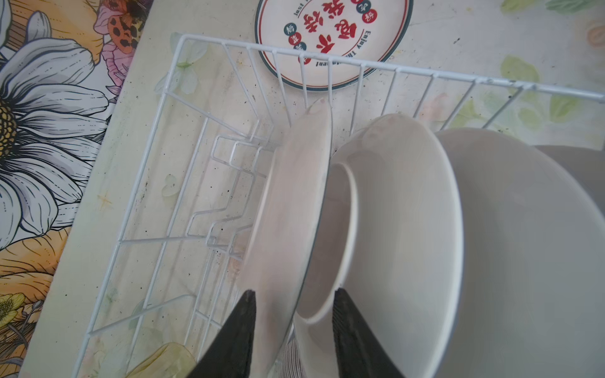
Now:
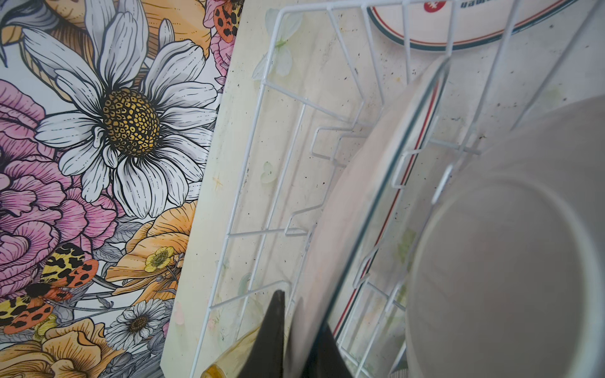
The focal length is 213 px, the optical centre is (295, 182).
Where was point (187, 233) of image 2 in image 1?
[51, 272]
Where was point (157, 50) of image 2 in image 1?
[22, 42]
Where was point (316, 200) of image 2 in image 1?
[221, 207]
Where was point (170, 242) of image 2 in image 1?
[19, 287]
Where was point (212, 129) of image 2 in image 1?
[99, 142]
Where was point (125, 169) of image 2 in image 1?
out of view
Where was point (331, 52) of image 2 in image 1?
[233, 79]
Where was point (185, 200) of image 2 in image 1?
[51, 227]
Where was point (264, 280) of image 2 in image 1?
[165, 302]
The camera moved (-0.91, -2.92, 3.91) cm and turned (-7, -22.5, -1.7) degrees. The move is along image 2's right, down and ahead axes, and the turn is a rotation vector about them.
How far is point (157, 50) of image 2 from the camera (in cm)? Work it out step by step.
Same point in image 1: (22, 42)
Lens distortion: small, but non-square pixels can throw off triangulation
Estimated depth ≈ 33.5 cm
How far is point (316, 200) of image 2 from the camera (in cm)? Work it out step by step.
Same point in image 1: (221, 207)
Lens distortion: small
Without the rotation = (221, 207) rotated by (7, 22.5, 1.7) degrees = (307, 179)
Shift in y = 179 − 200 = -21 px
Pixels from centre = 179 − 182 = -3 px
Depth = (focal length × move down − pixels from centre × move ahead) / shift = (213 × (-2.92) − (-3) × 3.91) / (-21) = (-621.96 − (-11.73)) / (-21) = -610.23 / (-21) = 29.1 cm
